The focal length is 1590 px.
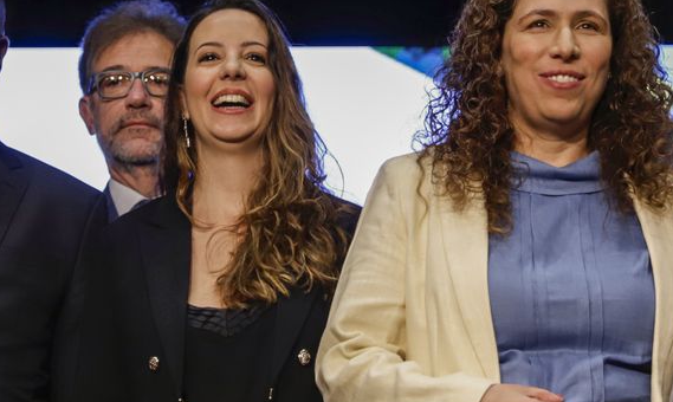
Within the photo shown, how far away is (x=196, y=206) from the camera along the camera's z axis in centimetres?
351

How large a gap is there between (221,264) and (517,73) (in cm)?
74

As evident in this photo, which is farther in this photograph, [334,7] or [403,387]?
[334,7]

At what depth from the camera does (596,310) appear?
287 cm

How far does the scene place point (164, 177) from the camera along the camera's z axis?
359 cm

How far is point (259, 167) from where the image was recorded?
11.6 ft

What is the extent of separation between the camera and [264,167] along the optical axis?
353cm

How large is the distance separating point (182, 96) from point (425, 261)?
0.90 m

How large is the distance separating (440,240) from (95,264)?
84 cm

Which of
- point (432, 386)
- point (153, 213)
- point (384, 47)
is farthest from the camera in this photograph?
point (384, 47)

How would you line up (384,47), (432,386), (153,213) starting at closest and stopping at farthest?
(432,386) < (153,213) < (384,47)

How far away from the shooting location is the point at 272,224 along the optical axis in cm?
337

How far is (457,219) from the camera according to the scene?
300cm

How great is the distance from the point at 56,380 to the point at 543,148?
1.21m

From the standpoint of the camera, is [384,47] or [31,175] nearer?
[31,175]

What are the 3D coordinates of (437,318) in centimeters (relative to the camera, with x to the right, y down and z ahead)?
(19, 22, 292)

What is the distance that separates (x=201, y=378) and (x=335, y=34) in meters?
3.57

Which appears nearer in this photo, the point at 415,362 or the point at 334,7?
the point at 415,362

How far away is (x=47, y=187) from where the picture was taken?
3.73 meters

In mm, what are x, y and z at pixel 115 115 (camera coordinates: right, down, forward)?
(-638, -248, 4673)

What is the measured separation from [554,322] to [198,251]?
875 mm

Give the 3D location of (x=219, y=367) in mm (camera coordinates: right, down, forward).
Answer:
(-233, 332, 3191)

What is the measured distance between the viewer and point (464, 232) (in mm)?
2978
